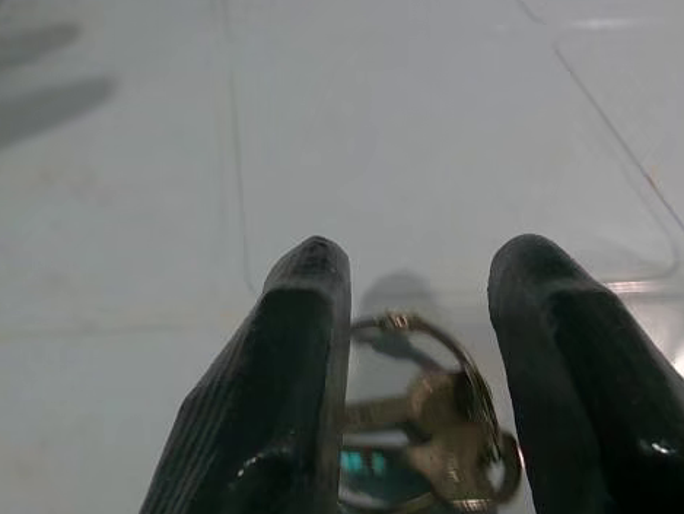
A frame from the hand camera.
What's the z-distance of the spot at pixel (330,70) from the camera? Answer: 19.0 cm
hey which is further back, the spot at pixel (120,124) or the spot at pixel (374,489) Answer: The spot at pixel (120,124)
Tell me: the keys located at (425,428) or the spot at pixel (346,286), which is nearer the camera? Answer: The spot at pixel (346,286)
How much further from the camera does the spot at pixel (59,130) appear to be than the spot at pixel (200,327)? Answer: 5.0 cm
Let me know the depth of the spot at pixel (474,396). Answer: 10.9 cm
